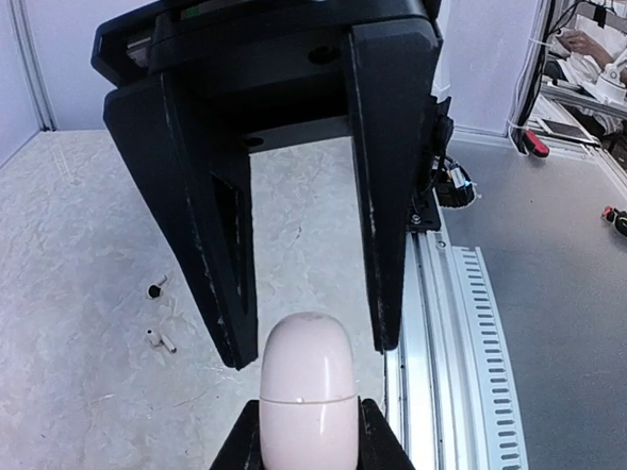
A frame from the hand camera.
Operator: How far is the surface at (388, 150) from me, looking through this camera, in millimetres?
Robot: 77 mm
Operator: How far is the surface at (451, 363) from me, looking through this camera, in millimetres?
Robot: 324 mm
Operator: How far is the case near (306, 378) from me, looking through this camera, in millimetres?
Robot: 73 mm
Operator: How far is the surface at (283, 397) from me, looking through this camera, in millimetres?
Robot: 71 mm
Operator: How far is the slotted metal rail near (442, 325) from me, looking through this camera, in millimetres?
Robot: 355 mm
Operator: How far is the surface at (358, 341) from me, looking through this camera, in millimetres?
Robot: 345 mm
